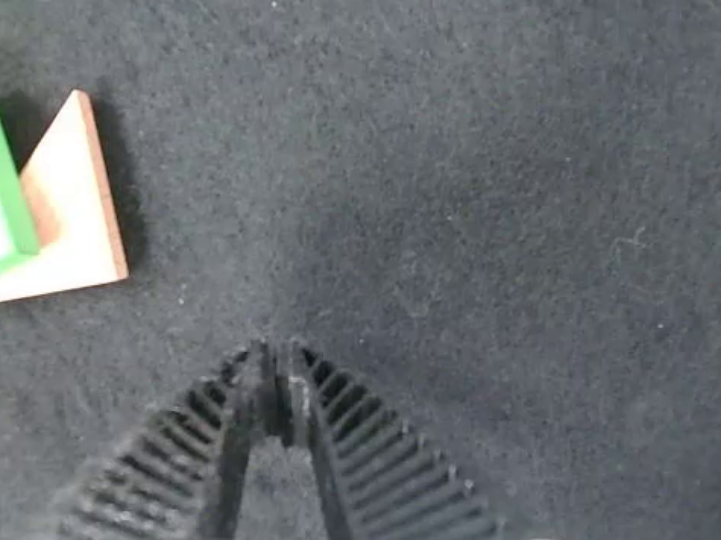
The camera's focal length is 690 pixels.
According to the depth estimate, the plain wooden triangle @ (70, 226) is 12.0cm from the camera.
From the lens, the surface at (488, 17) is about 12.7cm away.
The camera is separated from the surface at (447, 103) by 12.8cm.
